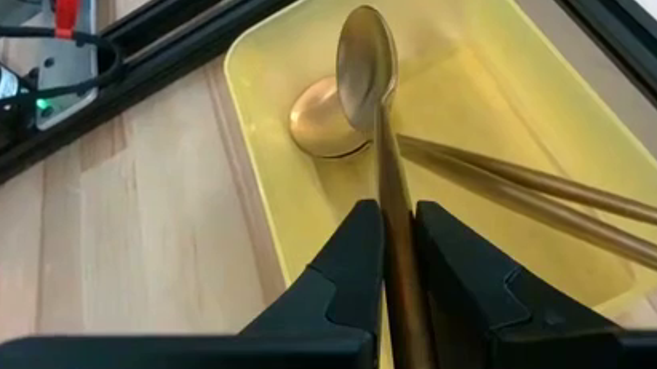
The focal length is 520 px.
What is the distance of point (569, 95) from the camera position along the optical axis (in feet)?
0.612

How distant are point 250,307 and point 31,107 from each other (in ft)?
0.778

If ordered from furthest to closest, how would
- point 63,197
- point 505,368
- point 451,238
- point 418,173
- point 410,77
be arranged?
point 63,197, point 410,77, point 418,173, point 451,238, point 505,368

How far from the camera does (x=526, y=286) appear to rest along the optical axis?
0.236 feet

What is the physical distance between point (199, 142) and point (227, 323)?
4.70 inches

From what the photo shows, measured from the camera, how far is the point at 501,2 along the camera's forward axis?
209 mm

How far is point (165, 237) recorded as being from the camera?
31.2 cm

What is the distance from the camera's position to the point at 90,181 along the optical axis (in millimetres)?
361

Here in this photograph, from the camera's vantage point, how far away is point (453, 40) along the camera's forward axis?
0.916ft

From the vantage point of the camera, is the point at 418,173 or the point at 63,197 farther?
the point at 63,197

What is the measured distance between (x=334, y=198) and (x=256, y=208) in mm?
48

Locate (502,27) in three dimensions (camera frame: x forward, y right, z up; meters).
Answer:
(0.223, 0.078, 0.070)

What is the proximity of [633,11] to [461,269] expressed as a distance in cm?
21.8

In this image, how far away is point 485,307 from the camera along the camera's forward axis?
0.068 m

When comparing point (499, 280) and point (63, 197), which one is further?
point (63, 197)

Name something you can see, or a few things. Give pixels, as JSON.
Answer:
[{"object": "gold spoon", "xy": [384, 160]}]

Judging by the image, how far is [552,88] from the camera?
201 millimetres

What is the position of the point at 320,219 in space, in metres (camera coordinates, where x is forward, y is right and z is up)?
(0.260, -0.003, -0.017)
